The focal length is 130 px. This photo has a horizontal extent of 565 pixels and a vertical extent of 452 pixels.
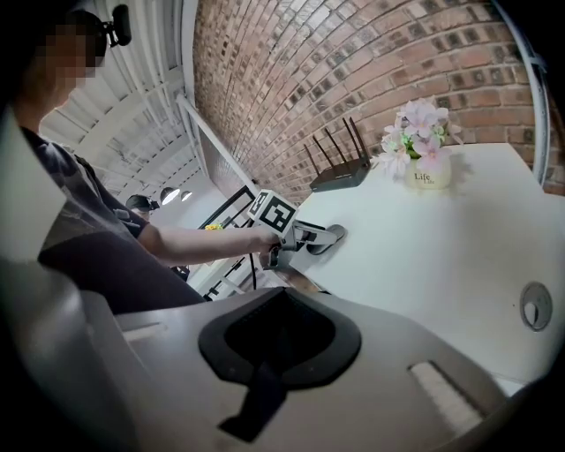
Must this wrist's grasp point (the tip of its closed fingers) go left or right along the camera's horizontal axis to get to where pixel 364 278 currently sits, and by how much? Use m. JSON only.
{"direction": "right", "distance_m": 0.149}

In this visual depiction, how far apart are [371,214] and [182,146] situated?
397.3cm

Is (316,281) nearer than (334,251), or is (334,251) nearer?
(316,281)

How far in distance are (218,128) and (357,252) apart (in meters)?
2.024

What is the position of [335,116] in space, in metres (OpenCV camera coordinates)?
(0.237, -0.501, 0.516)

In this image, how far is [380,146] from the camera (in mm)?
478

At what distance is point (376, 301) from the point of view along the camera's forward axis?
169mm

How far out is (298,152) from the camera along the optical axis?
34.76 inches

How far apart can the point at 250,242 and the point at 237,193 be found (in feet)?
5.624

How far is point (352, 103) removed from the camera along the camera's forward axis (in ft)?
1.378

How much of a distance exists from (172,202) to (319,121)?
4.581m

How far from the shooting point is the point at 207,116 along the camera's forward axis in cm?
136.4

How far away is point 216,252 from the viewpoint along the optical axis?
26.3cm

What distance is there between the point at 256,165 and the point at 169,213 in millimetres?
3778

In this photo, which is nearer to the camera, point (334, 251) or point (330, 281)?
point (330, 281)

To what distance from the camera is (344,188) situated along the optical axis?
0.498 m

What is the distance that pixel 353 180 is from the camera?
0.443 metres

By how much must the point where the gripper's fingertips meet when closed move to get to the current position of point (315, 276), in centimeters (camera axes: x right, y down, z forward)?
(7.4, 7.2, 17.9)

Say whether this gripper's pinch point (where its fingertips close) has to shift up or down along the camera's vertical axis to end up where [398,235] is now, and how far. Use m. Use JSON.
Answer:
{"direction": "up", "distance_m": 0.025}

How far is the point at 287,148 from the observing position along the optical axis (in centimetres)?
94.0

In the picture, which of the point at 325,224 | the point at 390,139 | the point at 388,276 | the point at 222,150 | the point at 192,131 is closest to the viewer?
the point at 388,276

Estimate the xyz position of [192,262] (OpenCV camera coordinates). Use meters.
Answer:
(-0.211, 0.094, 0.260)

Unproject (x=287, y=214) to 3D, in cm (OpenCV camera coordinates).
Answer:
(0.2, -1.4, 24.8)

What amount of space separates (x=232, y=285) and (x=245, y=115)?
1765 millimetres

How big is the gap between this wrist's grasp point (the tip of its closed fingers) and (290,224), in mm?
153

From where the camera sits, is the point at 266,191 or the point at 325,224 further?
the point at 325,224

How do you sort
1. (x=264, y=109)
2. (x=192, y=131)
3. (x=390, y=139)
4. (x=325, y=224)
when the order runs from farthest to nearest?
(x=192, y=131)
(x=264, y=109)
(x=325, y=224)
(x=390, y=139)
